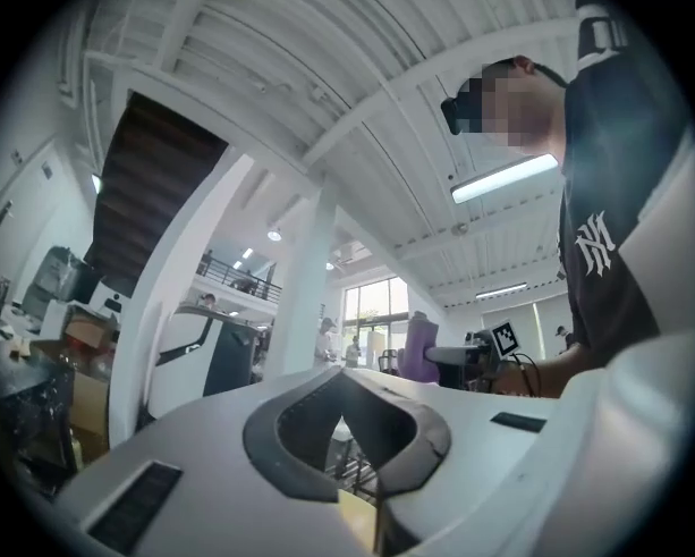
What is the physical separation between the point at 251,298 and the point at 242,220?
2718mm

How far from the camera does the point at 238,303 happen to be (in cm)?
508.1

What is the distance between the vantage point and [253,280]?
5.946 m

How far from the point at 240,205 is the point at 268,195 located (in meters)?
1.076

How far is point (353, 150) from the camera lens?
136.8 centimetres

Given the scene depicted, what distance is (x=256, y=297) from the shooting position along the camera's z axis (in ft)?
18.346

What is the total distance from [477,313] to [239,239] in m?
8.050

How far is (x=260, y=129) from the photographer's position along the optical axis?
101.3 centimetres

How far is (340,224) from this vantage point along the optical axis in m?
1.912

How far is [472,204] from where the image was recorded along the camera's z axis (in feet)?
5.632

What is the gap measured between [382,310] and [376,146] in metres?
5.024

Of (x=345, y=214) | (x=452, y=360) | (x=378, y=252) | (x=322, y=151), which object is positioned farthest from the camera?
(x=378, y=252)

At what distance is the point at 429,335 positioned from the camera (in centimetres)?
29.4

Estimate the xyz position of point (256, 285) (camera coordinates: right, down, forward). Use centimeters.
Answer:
(-337.1, 25.0, 589.5)

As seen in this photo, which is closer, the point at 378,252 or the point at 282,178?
the point at 282,178

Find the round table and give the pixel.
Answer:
[358, 521]

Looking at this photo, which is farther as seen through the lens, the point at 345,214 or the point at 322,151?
the point at 345,214

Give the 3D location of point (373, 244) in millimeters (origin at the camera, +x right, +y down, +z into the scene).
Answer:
(341, -445, 2192)
